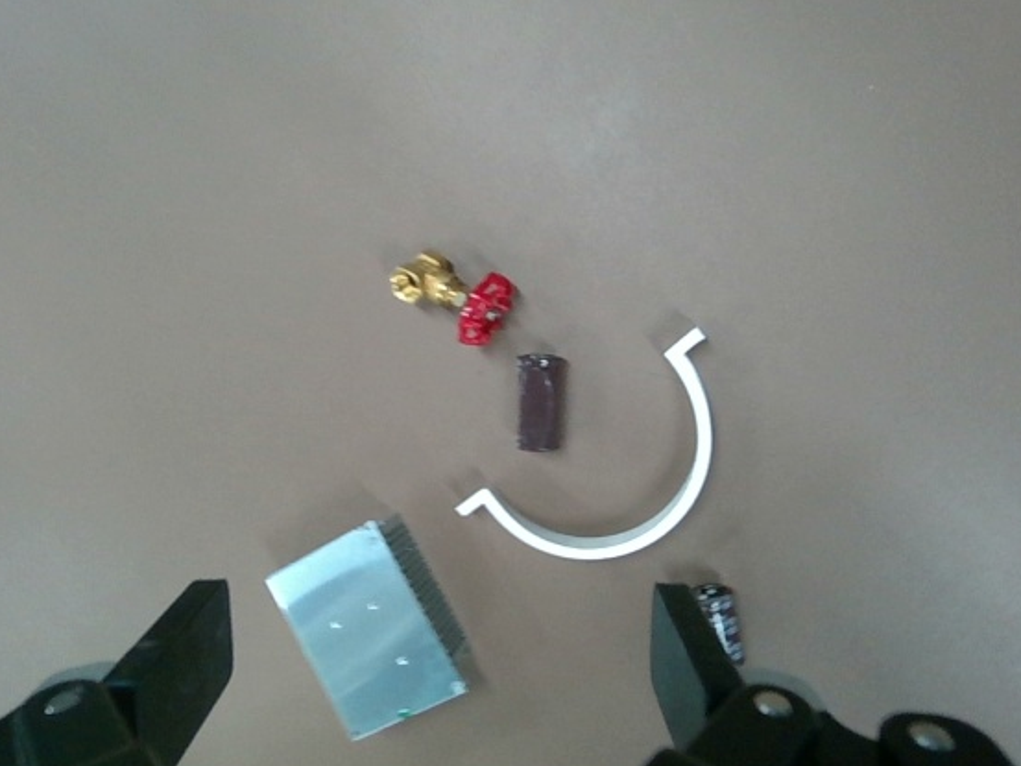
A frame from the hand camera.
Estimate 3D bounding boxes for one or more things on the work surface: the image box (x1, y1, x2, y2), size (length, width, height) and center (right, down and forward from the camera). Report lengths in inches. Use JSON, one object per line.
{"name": "brass valve with red knob", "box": [390, 249, 517, 347], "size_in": [3.0, 1.8, 1.8], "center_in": [-1.5, -2.4, 18.5]}
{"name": "dark cylindrical capacitor", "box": [517, 353, 567, 452], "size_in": [2.5, 1.1, 1.0], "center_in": [0.9, 0.5, 18.7]}
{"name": "silver metal heat sink", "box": [266, 517, 467, 740], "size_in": [5.1, 4.1, 1.5], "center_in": [-3.7, 6.6, 20.2]}

